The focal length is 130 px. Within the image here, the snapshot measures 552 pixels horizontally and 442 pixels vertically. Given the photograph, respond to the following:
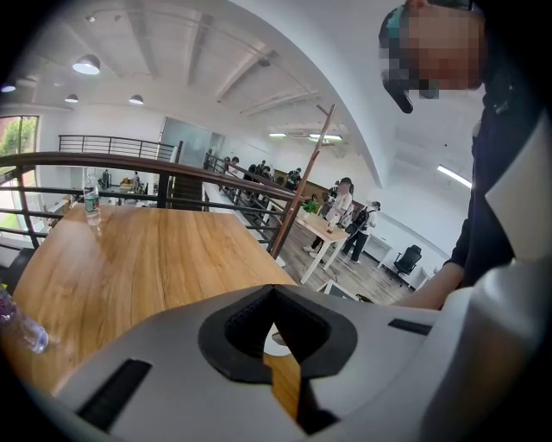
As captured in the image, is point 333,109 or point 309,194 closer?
point 333,109

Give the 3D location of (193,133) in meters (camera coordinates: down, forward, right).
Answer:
(-3.716, 4.389, -3.402)

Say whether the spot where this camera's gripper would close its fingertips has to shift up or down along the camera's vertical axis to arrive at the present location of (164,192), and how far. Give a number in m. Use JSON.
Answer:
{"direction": "up", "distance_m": 0.230}

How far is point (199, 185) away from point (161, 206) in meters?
5.045

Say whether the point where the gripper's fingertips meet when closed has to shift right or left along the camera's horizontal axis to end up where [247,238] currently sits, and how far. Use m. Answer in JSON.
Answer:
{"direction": "left", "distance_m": 0.152}

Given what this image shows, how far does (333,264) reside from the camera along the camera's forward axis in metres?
2.466

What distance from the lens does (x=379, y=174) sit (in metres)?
2.339

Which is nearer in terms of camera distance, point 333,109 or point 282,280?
point 282,280

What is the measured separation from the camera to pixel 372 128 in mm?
1422

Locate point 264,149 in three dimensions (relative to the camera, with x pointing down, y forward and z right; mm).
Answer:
(-3386, 5732, -452)

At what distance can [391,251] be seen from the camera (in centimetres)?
301.8

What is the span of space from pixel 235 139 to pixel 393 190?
20.496ft

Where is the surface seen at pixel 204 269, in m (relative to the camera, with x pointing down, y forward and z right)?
(0.169, 0.403, -0.238)

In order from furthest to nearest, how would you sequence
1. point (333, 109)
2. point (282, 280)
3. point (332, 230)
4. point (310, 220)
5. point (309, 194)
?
point (309, 194), point (310, 220), point (332, 230), point (333, 109), point (282, 280)

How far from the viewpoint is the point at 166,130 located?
3.615 meters

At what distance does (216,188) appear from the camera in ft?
12.071

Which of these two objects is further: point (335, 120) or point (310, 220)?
point (335, 120)

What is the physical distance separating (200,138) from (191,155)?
84.9 centimetres

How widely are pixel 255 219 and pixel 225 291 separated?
2.168 meters

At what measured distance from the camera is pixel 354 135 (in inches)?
57.13

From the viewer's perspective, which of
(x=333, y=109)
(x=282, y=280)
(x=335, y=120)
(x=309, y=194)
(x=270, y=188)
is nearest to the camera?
(x=282, y=280)

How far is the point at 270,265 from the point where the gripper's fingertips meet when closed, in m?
0.480

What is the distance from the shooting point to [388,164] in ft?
8.427

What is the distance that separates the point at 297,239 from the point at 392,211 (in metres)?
2.966

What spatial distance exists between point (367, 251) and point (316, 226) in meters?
3.298

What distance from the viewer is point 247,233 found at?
74.4cm

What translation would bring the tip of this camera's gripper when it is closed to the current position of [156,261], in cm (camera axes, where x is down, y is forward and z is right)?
(8.0, 22.2, -39.4)
